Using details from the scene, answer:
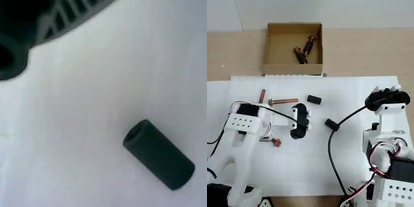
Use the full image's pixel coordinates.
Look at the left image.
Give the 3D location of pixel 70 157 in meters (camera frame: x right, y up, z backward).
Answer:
(-0.038, -0.062, -0.225)

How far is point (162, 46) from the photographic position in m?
0.25

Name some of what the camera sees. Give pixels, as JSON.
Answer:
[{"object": "black sleeve", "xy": [159, 155]}]

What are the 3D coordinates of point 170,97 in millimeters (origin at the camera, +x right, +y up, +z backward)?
(81, 8, -244)

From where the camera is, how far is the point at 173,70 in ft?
0.82

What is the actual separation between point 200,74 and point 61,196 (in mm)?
220

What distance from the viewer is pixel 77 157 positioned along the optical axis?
0.23m

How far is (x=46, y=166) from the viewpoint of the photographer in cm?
22.1

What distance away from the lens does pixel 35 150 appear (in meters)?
0.22

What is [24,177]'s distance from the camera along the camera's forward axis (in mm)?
218

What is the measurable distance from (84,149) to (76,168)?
0.073ft

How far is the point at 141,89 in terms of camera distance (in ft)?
0.79

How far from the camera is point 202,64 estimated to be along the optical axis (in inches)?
9.94

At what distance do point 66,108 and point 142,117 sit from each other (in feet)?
0.30
